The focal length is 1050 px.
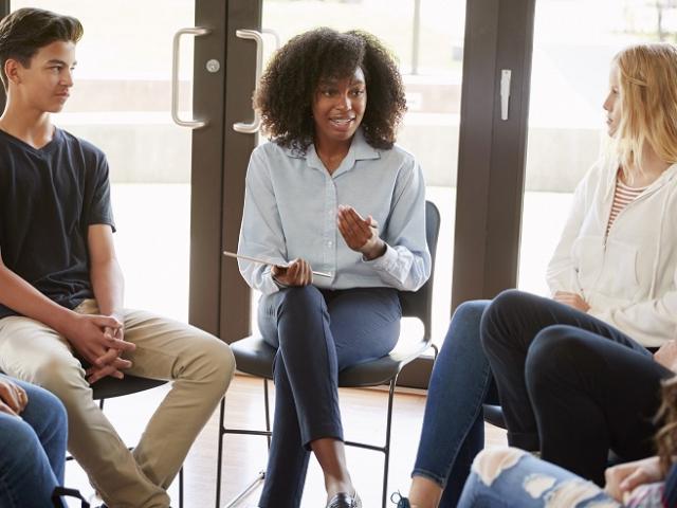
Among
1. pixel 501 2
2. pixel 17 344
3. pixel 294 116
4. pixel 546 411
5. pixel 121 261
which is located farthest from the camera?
pixel 121 261

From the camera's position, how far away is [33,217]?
2.59 meters

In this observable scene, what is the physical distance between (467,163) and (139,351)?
1.46 meters

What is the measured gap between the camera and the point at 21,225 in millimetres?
2576

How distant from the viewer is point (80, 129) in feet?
13.2

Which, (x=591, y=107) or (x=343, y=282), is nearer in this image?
(x=343, y=282)

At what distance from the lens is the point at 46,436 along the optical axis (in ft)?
7.06

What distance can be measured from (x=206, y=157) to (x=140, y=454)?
1635mm

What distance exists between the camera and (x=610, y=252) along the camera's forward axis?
98.0 inches

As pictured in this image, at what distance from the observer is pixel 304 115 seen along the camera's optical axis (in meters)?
2.88

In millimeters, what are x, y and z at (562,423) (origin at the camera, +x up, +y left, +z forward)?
(-319, -421, 1979)

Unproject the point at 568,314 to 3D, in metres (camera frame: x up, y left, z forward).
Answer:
(-0.13, -0.49, 2.24)

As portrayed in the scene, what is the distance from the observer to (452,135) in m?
3.61

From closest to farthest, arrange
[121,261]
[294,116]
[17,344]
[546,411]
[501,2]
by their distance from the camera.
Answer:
1. [546,411]
2. [17,344]
3. [294,116]
4. [501,2]
5. [121,261]

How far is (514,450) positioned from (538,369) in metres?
0.37

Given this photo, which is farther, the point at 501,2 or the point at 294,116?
the point at 501,2

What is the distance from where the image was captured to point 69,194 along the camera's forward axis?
105 inches

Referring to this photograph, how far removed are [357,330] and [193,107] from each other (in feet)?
5.00

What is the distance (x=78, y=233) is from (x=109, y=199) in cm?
14

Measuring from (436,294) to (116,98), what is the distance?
1397 millimetres

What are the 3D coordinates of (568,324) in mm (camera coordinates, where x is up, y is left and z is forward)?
(-150, -490, 2242)

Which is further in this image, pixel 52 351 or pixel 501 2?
pixel 501 2

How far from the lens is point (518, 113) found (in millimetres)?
3467
